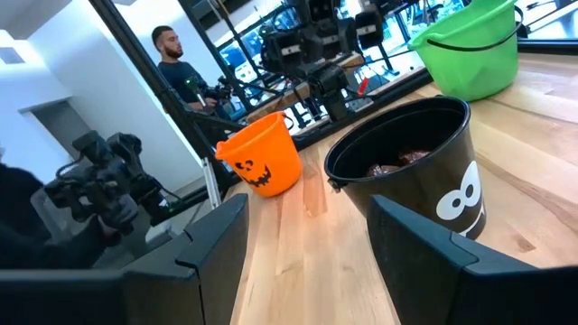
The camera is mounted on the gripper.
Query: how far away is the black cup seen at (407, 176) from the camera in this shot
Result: approx. 231 mm
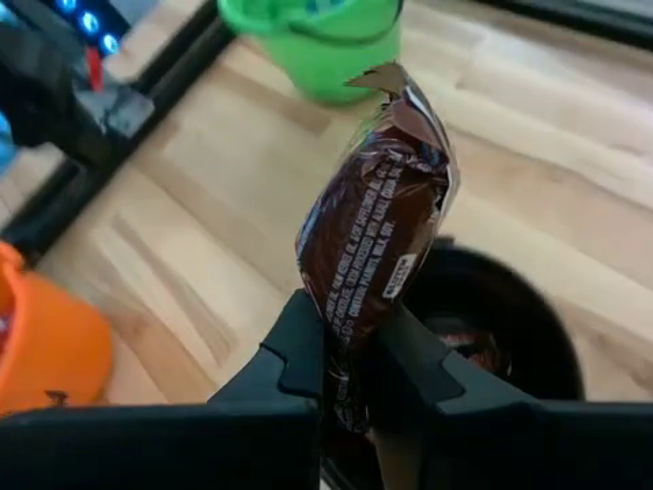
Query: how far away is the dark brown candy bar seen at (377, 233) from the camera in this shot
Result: approx. 77 mm
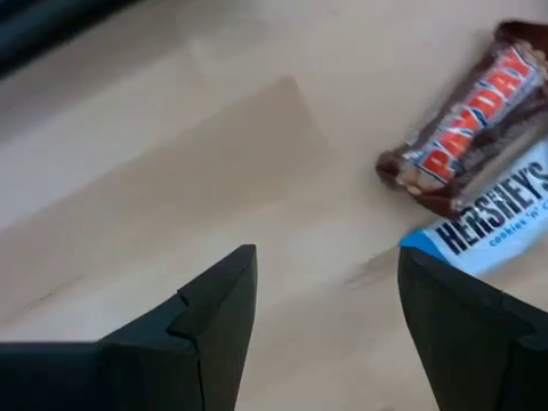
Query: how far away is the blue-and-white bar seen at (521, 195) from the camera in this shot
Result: approx. 145 mm
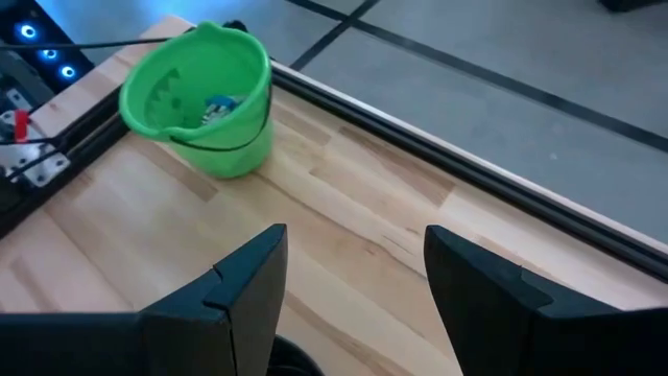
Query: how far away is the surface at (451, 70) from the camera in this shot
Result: approx. 1650 mm
